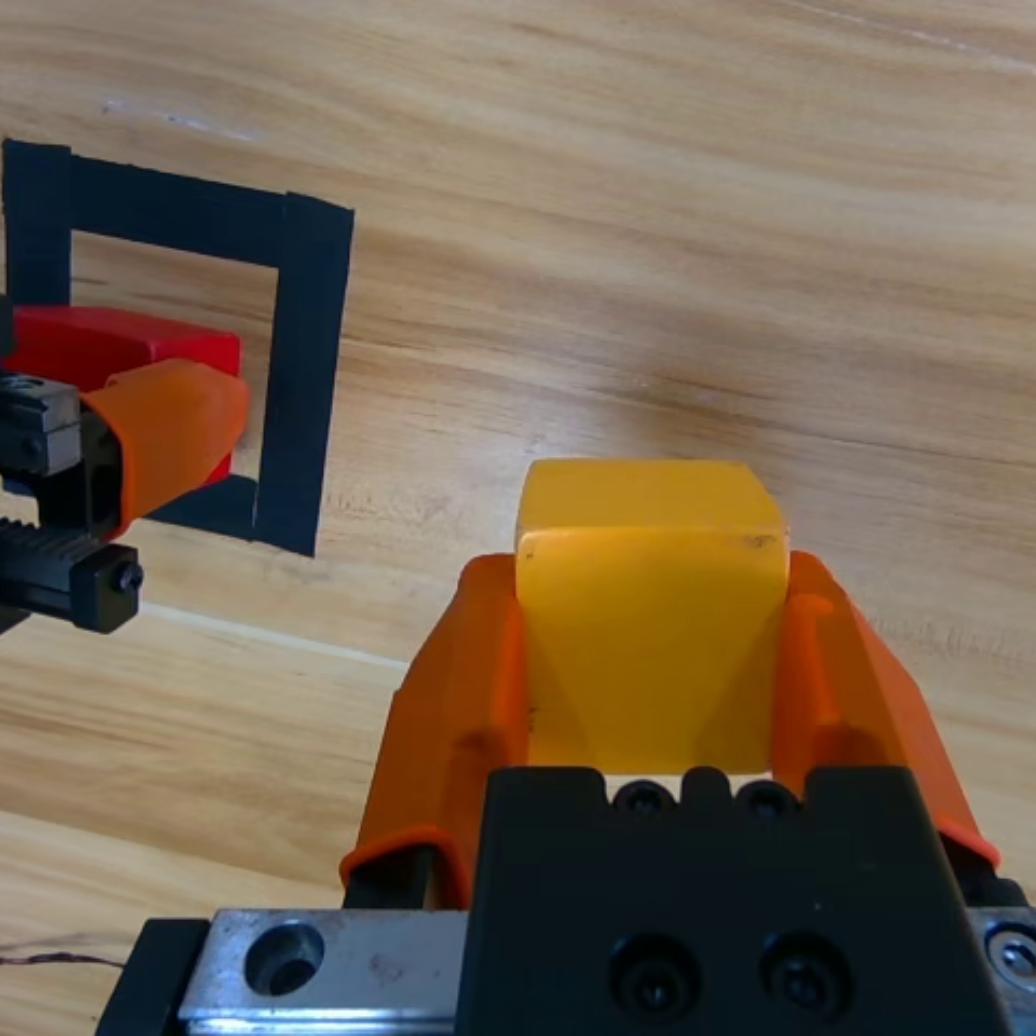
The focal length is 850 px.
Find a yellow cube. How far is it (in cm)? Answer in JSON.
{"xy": [655, 562], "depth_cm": 12.7}
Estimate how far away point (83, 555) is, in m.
0.152
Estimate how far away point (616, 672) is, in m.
0.133
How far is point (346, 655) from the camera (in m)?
0.267
